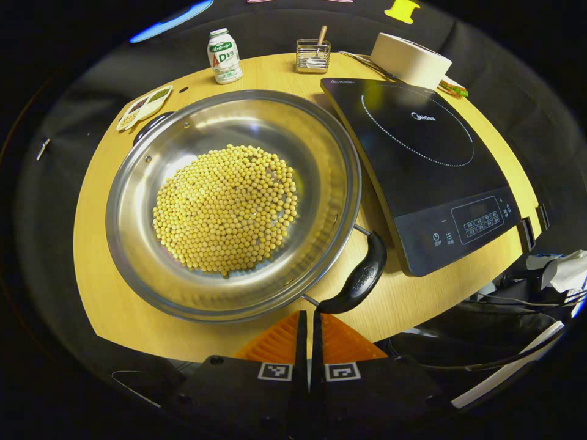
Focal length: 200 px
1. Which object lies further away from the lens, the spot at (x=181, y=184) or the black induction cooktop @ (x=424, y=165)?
the spot at (x=181, y=184)
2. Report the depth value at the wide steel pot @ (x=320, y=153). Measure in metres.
0.194 m
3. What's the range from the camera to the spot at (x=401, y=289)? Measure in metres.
0.192 m
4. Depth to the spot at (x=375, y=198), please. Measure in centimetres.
22.5 cm
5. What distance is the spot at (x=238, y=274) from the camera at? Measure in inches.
7.5 in
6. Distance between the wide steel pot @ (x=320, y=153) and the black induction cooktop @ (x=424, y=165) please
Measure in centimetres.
12.5 cm
